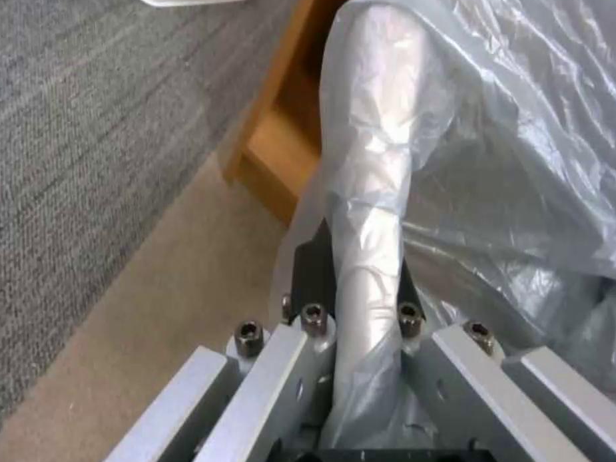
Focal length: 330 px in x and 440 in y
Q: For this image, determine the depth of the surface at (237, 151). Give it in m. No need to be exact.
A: About 0.44 meters.
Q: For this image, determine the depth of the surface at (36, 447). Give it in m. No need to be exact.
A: About 0.29 meters.
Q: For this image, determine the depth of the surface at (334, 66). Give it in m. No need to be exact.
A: About 0.13 meters.
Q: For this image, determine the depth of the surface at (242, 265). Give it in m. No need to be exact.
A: About 0.44 meters.
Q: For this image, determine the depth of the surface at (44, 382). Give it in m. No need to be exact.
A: About 0.31 meters.
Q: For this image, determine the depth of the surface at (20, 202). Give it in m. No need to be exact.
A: About 0.34 meters.
